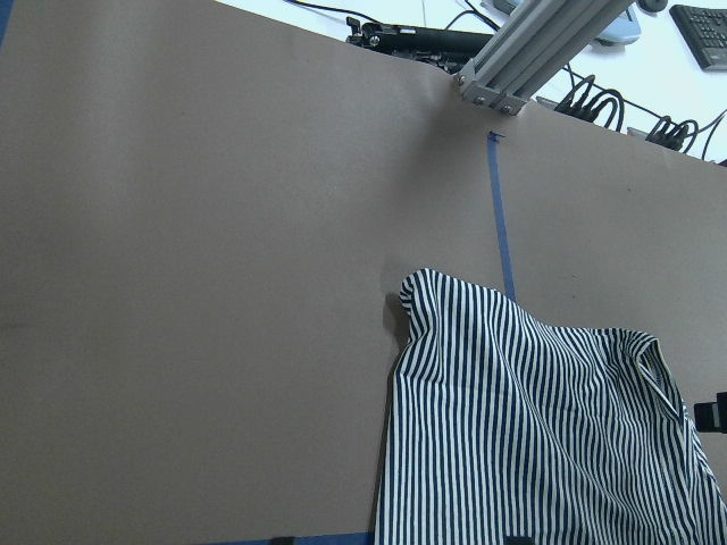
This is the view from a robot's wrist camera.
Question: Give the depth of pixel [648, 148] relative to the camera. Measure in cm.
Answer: I'd estimate 62.4 cm.

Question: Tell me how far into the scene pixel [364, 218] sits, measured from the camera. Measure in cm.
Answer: Roughly 41.6 cm from the viewpoint.

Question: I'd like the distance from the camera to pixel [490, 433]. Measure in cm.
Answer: Close to 39.0 cm.

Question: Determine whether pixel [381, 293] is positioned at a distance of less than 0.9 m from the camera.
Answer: Yes.

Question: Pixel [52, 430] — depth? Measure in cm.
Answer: Around 28.1 cm.

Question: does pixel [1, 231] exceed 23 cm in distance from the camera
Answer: Yes.

